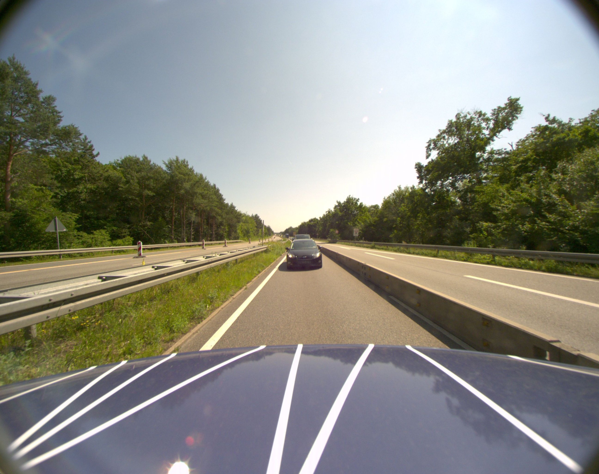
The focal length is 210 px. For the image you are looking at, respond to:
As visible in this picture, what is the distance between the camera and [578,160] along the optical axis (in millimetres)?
10648

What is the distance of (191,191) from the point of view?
3341 centimetres

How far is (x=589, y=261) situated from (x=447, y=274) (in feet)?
13.2

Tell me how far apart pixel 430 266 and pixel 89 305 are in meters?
12.7

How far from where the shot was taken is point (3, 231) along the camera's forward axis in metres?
15.5

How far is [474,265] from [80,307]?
14178mm

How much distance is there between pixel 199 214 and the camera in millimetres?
47180

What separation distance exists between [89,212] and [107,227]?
3.38 m

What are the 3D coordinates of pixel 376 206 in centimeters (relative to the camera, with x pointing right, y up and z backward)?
(2573, 1118, -7177)

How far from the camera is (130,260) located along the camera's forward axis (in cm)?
1512

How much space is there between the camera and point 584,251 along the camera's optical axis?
9.35 metres

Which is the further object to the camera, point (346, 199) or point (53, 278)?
point (346, 199)

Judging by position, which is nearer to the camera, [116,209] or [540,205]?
[540,205]

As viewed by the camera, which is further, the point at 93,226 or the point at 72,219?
the point at 93,226

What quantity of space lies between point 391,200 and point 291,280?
1909 inches

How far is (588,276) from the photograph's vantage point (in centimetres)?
702

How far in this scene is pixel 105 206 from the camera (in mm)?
29230

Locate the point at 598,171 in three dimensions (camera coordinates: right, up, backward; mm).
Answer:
(13847, 3140, -9789)

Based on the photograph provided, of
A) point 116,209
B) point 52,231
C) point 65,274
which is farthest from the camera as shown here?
point 116,209

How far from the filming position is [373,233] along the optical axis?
172 ft

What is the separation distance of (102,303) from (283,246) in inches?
766

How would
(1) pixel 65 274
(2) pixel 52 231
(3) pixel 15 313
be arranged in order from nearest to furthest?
(3) pixel 15 313 < (1) pixel 65 274 < (2) pixel 52 231

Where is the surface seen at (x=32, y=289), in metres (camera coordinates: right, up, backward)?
(-8.08, -1.50, -6.34)
